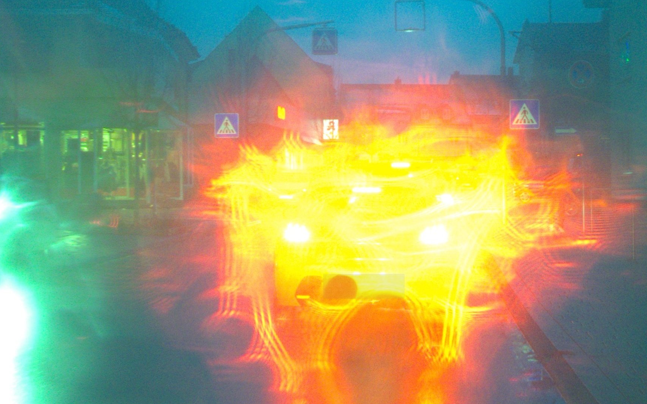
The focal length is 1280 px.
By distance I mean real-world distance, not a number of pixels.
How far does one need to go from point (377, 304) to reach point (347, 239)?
2.04 ft

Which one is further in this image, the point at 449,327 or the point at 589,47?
the point at 589,47

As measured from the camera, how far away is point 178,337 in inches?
442

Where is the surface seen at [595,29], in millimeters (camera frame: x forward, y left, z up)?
(26922, -5744, 3630)

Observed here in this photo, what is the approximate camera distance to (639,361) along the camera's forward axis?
9.94 metres

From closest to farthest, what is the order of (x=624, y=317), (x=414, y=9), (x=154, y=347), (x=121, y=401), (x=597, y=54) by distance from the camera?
(x=121, y=401)
(x=154, y=347)
(x=624, y=317)
(x=597, y=54)
(x=414, y=9)

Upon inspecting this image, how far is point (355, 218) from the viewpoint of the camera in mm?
11116

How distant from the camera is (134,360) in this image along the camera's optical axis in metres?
10.4

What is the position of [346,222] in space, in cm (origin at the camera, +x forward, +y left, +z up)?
(1114, -20, -18)

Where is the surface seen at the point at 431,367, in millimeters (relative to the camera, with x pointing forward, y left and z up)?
(11098, -941, -1428)

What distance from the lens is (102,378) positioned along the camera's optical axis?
8.97m

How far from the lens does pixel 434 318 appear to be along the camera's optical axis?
437 inches

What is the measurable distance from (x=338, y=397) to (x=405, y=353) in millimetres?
692

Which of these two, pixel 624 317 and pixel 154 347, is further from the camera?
pixel 624 317

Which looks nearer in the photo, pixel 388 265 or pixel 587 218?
pixel 388 265

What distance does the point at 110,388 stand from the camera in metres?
8.70

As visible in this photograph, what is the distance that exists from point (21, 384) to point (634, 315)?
6.31 m

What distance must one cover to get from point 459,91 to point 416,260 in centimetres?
2181

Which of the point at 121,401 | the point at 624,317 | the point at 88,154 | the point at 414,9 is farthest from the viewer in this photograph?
the point at 88,154

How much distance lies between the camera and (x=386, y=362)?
36.1ft

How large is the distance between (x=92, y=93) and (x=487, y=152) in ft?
60.3

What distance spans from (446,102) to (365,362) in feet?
72.8

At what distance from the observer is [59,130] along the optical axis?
45808 millimetres
